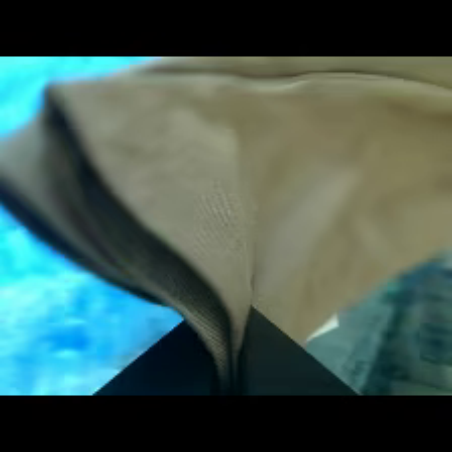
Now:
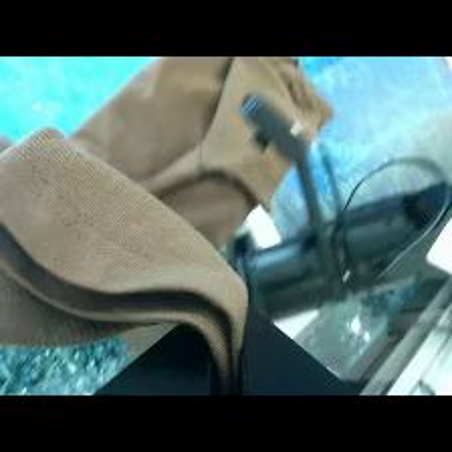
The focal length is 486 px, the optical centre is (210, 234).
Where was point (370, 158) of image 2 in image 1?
out of view
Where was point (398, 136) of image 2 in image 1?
out of view
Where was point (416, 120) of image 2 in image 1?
out of view
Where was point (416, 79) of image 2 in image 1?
out of view
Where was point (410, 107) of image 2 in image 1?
out of view
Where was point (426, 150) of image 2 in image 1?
out of view
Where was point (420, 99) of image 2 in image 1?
out of view
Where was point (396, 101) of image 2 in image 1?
out of view
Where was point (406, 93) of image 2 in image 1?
out of view
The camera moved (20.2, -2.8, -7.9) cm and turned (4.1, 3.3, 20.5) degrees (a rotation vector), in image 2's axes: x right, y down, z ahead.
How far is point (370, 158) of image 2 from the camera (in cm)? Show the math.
In image 1: out of view, so can't triangulate
Depth ≈ 66.7 cm
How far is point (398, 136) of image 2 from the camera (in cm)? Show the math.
In image 1: out of view, so can't triangulate
Depth ≈ 71.8 cm
